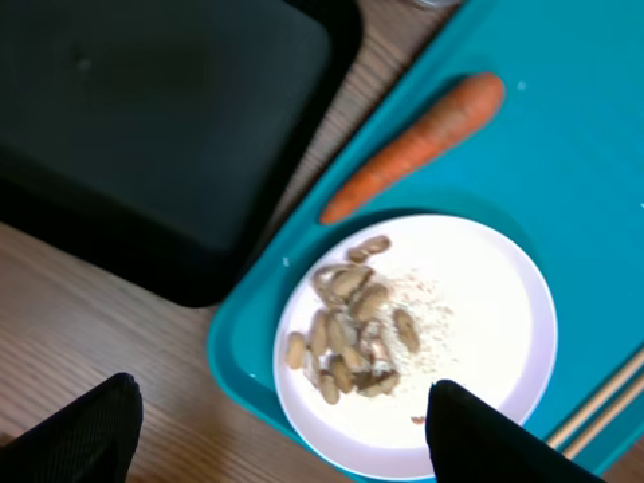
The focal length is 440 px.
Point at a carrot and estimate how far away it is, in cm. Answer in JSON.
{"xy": [464, 109], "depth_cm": 24.2}
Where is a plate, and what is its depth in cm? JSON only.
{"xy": [462, 275], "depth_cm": 28.4}
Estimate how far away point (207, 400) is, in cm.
29.9
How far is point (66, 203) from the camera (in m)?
0.260
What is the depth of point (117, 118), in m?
0.252
